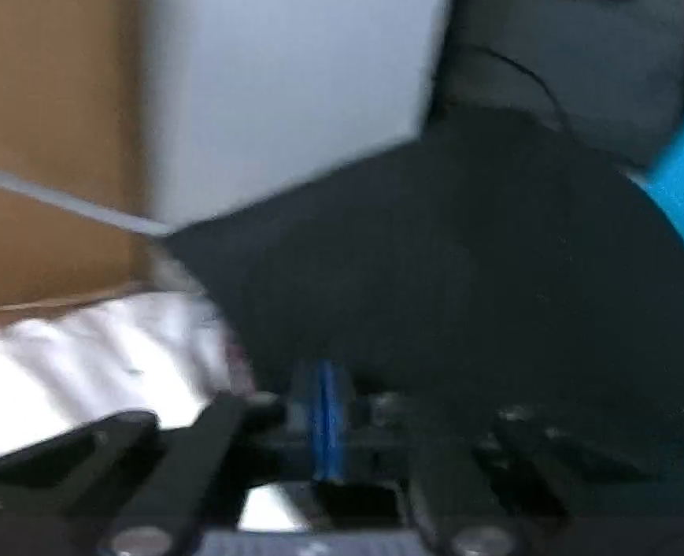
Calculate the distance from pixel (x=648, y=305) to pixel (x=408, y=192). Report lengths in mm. 129
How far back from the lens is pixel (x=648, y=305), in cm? 24.5
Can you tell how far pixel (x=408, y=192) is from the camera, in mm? 273
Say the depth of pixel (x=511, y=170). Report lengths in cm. 29.3
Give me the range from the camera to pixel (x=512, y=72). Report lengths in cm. 59.8
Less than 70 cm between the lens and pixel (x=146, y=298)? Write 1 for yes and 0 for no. 1
